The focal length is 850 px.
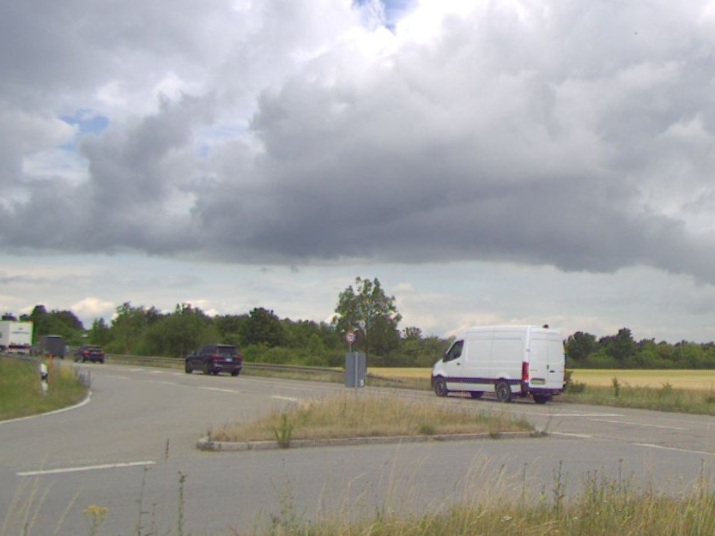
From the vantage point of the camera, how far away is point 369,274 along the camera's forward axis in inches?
2253

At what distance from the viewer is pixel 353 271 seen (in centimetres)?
5798

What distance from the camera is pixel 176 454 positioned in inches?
439

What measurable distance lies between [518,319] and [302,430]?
16.9 metres

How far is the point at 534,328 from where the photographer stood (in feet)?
90.7

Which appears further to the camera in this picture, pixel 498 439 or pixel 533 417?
pixel 533 417

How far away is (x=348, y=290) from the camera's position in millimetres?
57808

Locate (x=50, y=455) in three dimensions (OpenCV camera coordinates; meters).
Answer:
(-3.86, 2.32, 11.30)

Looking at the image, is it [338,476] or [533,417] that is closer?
[338,476]

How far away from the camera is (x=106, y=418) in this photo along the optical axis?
16.6 meters

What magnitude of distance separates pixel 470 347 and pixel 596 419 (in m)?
13.0

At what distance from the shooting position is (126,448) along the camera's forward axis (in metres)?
11.9

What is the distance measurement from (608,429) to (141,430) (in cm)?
798

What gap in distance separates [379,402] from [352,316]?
39831mm

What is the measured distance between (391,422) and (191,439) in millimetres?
3097

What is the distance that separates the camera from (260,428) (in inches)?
501

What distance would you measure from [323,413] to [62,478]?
5299 mm

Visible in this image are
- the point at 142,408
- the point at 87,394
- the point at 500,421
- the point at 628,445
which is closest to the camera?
the point at 628,445

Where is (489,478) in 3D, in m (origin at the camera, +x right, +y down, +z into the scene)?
(1.48, 2.26, 9.19)

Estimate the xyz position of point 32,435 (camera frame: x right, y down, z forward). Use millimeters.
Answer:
(-4916, 2504, 13673)

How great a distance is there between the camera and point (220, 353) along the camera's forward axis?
1963 inches

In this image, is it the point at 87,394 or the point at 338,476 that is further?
the point at 87,394

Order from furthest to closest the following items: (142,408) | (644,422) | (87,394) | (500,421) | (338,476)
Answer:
(87,394) → (142,408) → (644,422) → (500,421) → (338,476)
